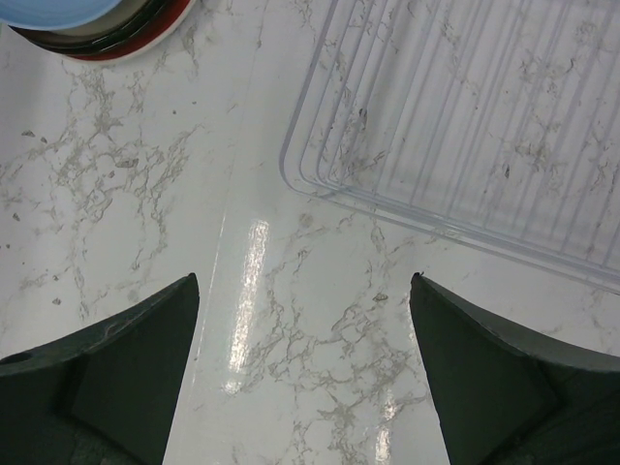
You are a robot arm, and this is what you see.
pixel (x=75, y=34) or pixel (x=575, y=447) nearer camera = Pixel (x=575, y=447)
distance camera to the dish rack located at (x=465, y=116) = 320 mm
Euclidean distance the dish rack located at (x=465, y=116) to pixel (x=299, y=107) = 145 mm
